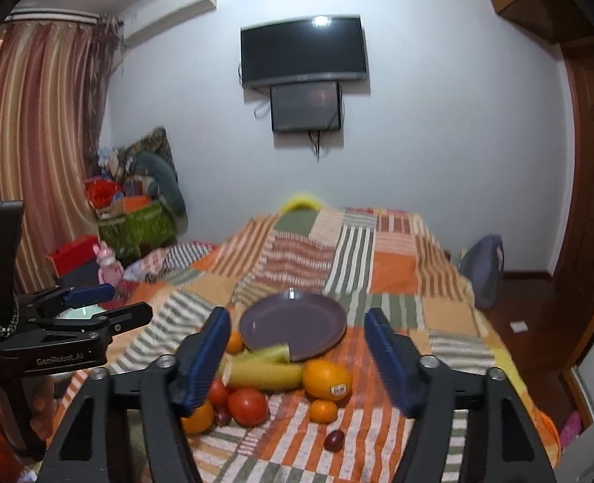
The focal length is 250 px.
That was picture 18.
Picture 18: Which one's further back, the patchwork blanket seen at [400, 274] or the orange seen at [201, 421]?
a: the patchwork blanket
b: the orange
a
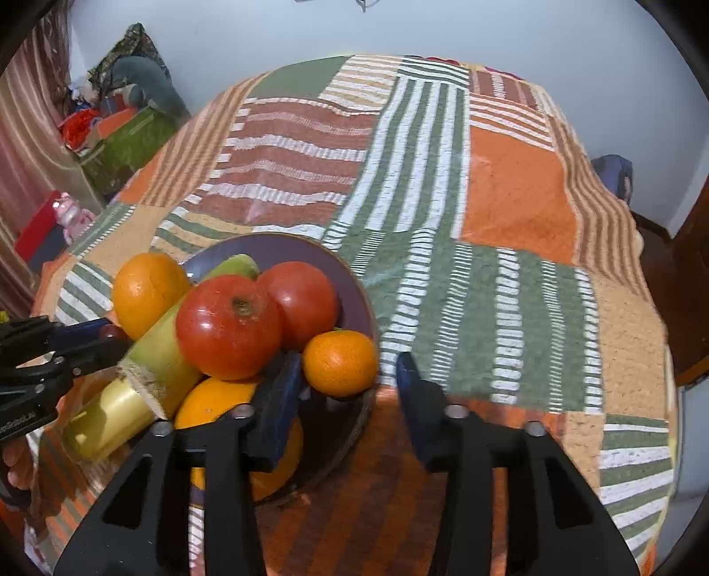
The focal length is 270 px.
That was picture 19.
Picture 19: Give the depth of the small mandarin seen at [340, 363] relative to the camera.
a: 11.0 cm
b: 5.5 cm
a
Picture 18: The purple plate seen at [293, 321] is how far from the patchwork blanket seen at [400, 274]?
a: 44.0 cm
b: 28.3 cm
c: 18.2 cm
b
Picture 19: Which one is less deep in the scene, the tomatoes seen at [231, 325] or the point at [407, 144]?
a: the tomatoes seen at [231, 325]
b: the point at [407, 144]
a
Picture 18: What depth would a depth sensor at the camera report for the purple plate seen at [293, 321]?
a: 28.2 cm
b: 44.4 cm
b
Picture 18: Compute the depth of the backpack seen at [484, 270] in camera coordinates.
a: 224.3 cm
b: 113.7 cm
b
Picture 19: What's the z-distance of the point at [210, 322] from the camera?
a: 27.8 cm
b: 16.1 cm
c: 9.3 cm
c
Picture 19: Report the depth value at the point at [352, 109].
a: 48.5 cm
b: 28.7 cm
b
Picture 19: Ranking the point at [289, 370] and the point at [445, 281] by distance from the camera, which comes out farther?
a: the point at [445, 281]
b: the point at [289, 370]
a
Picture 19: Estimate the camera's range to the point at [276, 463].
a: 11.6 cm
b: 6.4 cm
b
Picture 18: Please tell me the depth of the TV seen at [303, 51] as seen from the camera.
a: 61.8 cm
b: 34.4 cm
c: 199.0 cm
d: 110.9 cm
d
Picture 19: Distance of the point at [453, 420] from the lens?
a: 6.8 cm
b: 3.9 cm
a
